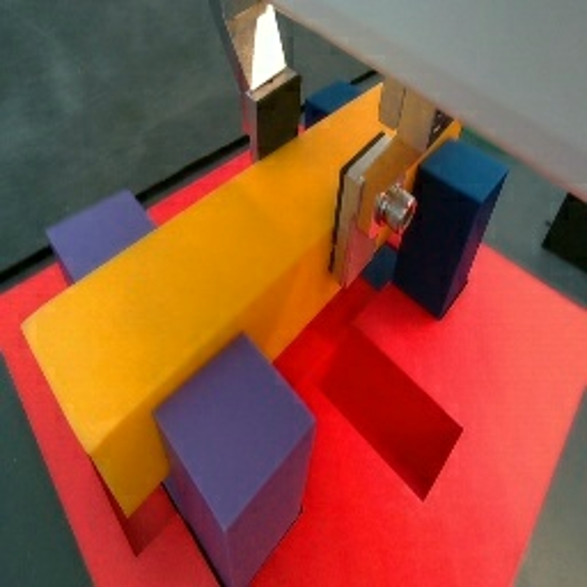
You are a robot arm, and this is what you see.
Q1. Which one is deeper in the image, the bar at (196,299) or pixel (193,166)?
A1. pixel (193,166)

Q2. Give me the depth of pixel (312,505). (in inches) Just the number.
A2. 5.3

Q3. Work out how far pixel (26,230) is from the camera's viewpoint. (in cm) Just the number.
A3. 27.7

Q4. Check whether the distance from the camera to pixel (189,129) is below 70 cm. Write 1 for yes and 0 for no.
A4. 1

